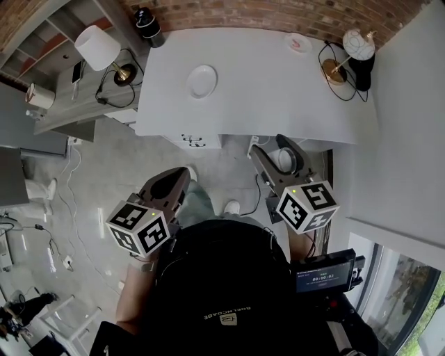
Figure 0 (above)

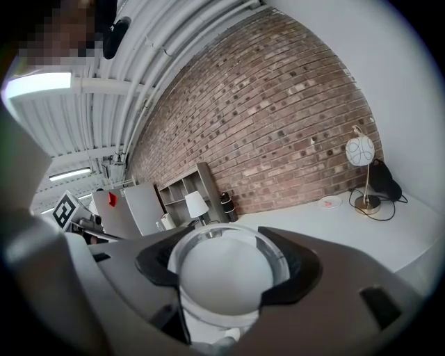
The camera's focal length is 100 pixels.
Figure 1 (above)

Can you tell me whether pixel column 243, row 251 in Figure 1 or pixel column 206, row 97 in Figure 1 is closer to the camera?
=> Pixel column 243, row 251 in Figure 1.
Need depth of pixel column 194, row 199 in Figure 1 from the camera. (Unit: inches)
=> About 30.2 in.
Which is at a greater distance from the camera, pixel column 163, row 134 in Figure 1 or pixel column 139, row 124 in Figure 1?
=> Pixel column 139, row 124 in Figure 1.
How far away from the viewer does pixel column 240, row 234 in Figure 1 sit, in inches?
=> About 3.5 in.
